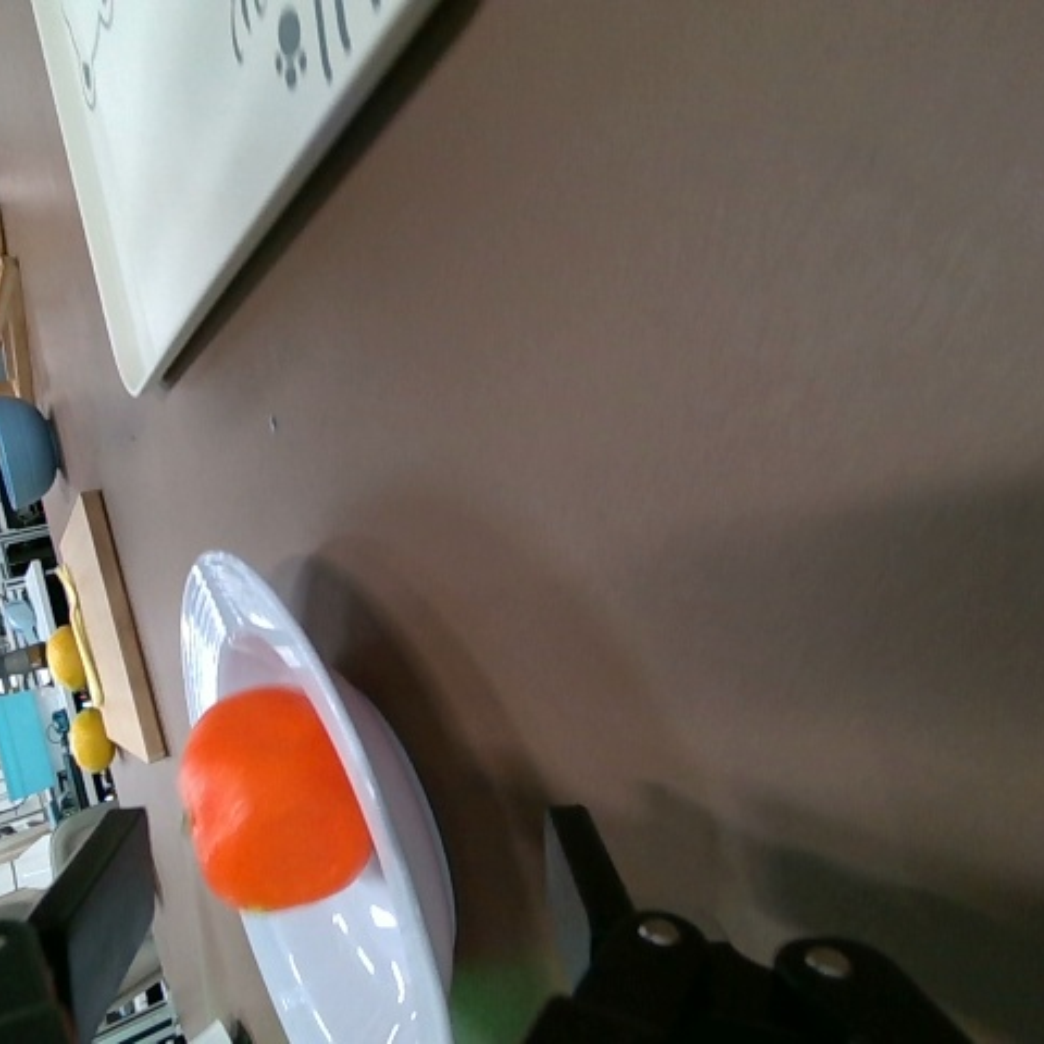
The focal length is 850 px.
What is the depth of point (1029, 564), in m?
0.097
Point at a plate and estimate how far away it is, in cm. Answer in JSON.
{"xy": [357, 962], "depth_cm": 30.4}
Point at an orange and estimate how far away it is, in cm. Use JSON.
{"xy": [279, 831], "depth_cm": 25.7}
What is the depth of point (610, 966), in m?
0.102
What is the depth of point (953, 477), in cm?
10.3
